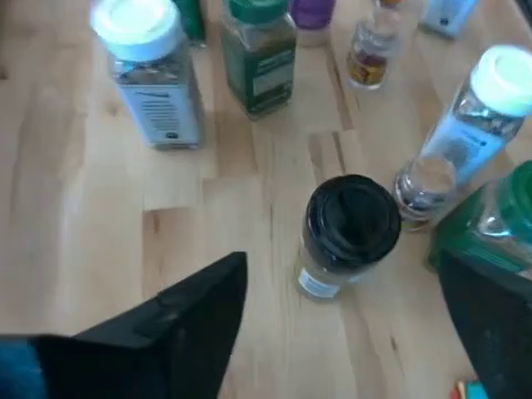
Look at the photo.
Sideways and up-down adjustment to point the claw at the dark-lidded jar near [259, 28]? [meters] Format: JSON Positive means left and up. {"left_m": 0.044, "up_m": 0.082}
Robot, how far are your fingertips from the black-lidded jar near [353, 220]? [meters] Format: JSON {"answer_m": 0.054}
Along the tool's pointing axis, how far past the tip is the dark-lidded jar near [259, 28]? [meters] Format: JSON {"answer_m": 0.153}
